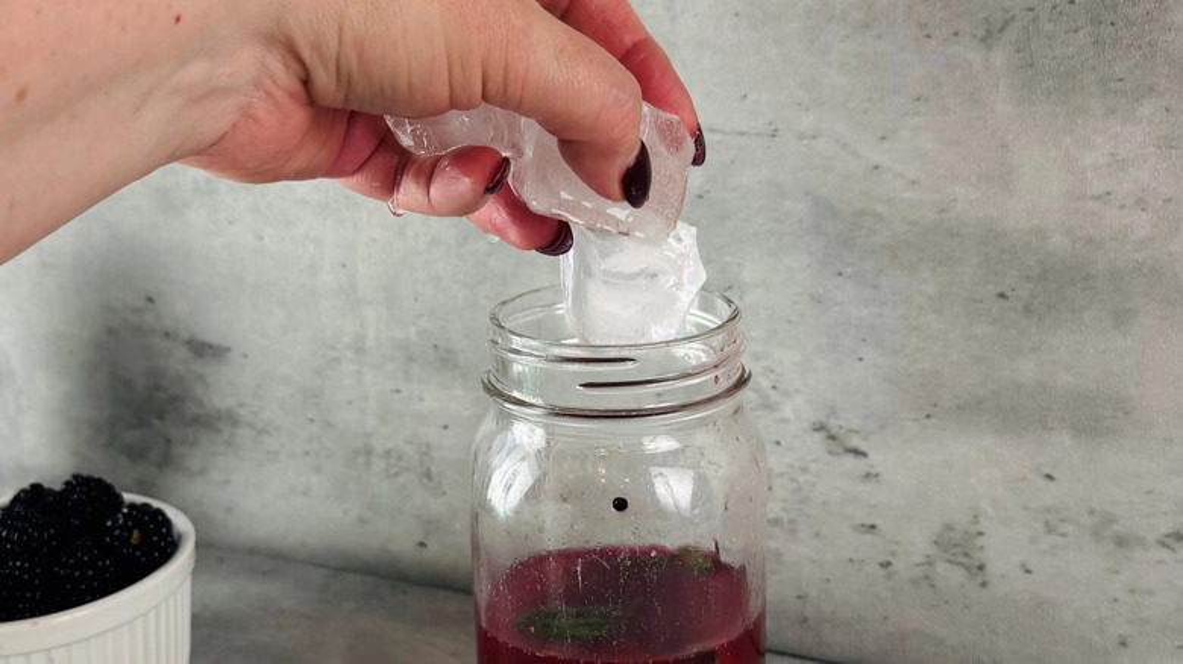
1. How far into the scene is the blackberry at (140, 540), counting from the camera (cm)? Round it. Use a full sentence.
The camera sees the blackberry at (140, 540) at a depth of 59 cm.
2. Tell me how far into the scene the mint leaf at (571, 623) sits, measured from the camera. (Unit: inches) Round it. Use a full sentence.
Looking through the camera, the mint leaf at (571, 623) is about 20 in away.
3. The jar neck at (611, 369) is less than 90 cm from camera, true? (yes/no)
yes
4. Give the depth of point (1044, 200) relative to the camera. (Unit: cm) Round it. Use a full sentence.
Point (1044, 200) sits 54 cm from the camera.
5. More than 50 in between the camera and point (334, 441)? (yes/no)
no
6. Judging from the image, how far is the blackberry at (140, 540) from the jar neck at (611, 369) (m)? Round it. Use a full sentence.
As the crow flies, the blackberry at (140, 540) to the jar neck at (611, 369) is 0.18 m.
